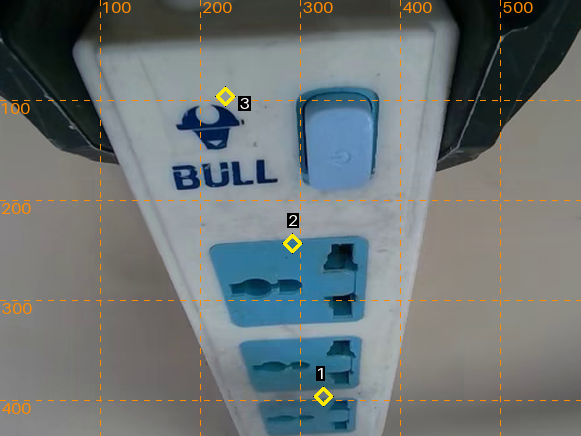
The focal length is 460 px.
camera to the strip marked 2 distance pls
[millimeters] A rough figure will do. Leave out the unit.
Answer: 88
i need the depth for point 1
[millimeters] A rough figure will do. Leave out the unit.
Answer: 143
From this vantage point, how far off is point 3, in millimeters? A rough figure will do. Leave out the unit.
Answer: 67
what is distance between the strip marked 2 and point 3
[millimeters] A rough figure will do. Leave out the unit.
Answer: 32
